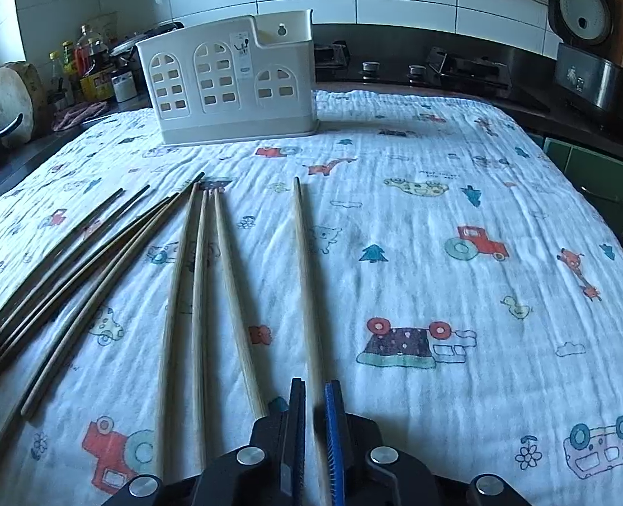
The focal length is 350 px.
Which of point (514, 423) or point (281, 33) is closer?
point (514, 423)

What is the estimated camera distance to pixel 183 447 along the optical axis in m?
0.116

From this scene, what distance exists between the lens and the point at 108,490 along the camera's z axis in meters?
0.098

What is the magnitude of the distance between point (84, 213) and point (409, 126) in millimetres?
368

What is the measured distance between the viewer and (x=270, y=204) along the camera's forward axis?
0.824 ft

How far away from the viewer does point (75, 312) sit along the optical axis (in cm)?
17.6

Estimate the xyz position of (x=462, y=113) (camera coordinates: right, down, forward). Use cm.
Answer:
(21.7, -21.0, 44.1)

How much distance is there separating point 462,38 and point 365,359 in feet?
3.890

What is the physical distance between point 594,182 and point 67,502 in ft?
3.162

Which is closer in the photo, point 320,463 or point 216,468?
point 216,468

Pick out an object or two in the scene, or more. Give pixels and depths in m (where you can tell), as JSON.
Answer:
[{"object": "white slotted utensil holder", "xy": [228, 86], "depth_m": 0.332}, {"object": "rice cooker", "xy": [591, 52]}]

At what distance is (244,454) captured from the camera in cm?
7.3

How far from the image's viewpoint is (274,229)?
22.6 cm

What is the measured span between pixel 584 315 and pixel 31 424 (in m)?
0.318

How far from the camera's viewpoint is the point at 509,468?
100 mm

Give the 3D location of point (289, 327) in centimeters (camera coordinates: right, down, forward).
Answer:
(-1.1, 3.6, 16.4)

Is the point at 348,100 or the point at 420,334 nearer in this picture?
the point at 420,334

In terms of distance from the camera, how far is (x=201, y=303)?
0.174 metres
